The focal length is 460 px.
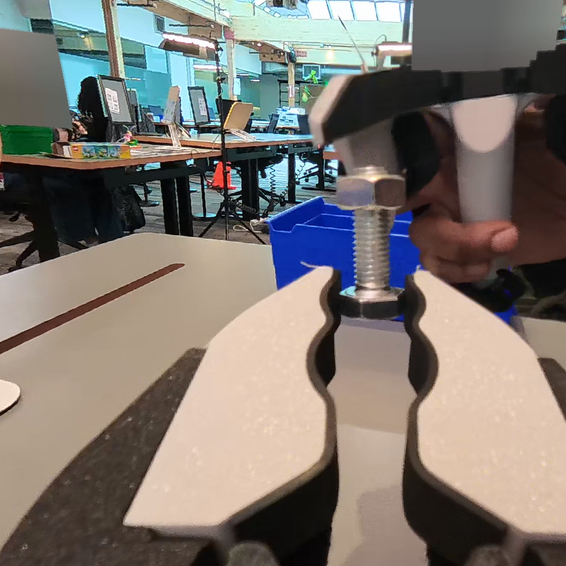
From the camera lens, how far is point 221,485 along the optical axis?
69 millimetres

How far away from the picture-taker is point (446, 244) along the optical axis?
20.4 centimetres

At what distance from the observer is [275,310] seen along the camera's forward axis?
0.11 m

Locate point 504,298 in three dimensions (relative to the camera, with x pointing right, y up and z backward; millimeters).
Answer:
(116, -9, -221)

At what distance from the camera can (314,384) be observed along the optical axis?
0.09 m

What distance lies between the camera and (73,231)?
296.5 cm

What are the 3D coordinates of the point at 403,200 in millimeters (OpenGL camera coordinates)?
(31, 20, -113)

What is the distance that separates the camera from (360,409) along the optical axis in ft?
1.15

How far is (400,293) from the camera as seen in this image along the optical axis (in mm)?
117

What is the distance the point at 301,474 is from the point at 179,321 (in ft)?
1.53

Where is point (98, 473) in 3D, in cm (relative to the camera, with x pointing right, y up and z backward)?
(-2.6, -2.9, -7.5)

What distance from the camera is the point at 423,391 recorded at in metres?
0.09

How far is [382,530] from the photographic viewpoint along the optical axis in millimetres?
239
